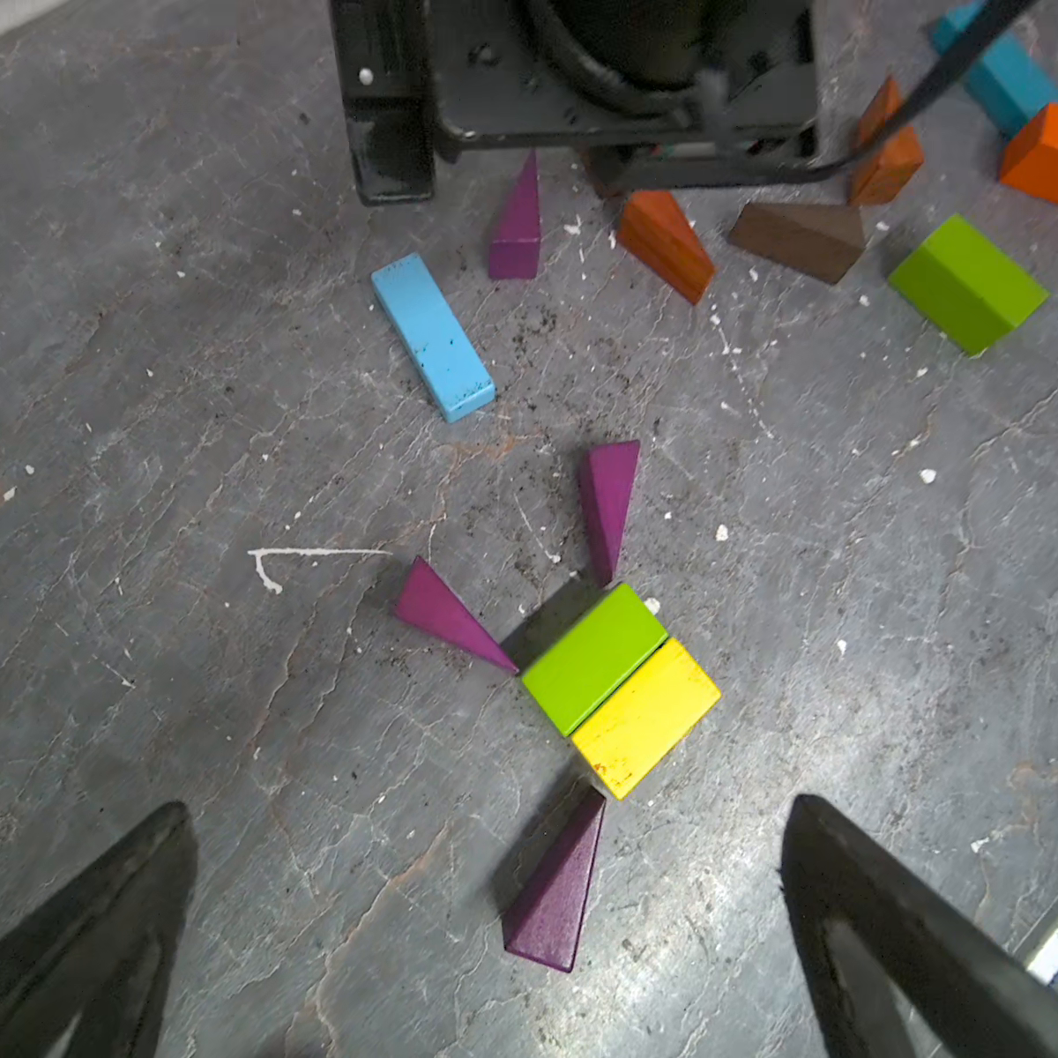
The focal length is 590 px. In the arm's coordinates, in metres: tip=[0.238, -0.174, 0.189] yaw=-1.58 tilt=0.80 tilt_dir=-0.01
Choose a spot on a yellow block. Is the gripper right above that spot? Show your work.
Yellow block: pixel (669, 692)
Spot straight below the gripper: (485, 767)
Offset right in the picture: about 0.075 m
Offset up in the picture: about 0.028 m
Picture right, in the arm's axes = (cos(yaw), sin(yaw)) = (cos(-1.58), sin(-1.58)) = (-0.009, -1.000)
Picture up, in the arm's axes = (-sin(yaw), cos(yaw)) = (1.000, -0.009)
Move = offset right * picture right + offset up * picture up = 0.075 * (-0.009, -1.000) + 0.028 * (1.000, -0.009) = (0.027, -0.075) m
Goal = tip + move = (0.238, -0.174) + (0.027, -0.075) = (0.265, -0.249) m
Length of the move = sqrt(0.027^2 + (-0.075)^2) = 0.080 m
Lined up (within 0.02 m)? 0.080 >= 0.02, so no
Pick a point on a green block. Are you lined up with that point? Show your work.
Green block: pixel (957, 277)
Spot straight below the gripper: (485, 767)
Offset right in the picture: about 0.238 m
Offset up in the picture: about 0.215 m
Picture right, in the arm's axes = (cos(yaw), sin(yaw)) = (cos(-1.58), sin(-1.58)) = (-0.009, -1.000)
Picture up, in the arm's axes = (-sin(yaw), cos(yaw)) = (1.000, -0.009)
Move = offset right * picture right + offset up * picture up = 0.238 * (-0.009, -1.000) + 0.215 * (1.000, -0.009) = (0.213, -0.240) m
Goal = tip + move = (0.238, -0.174) + (0.213, -0.240) = (0.451, -0.414) m
Length of the move = sqrt(0.213^2 + (-0.240)^2) = 0.321 m
Lined up (within 0.02 m)? 0.321 >= 0.02, so no
